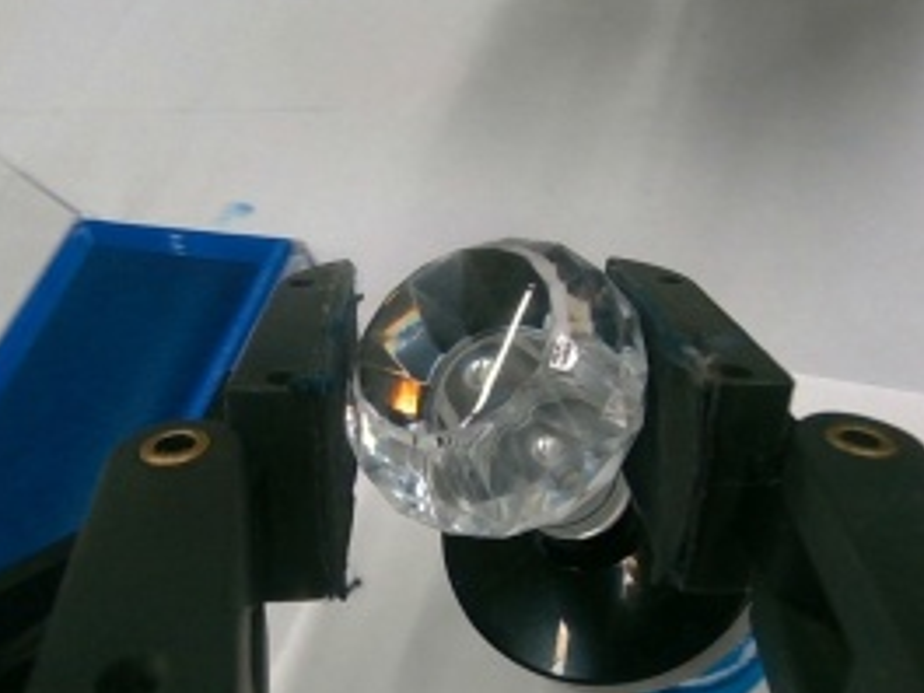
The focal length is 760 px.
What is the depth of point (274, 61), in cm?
28.5
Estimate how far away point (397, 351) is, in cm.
7.4
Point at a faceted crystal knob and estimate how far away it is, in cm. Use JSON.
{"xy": [498, 379], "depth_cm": 6.9}
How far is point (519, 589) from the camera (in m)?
0.091
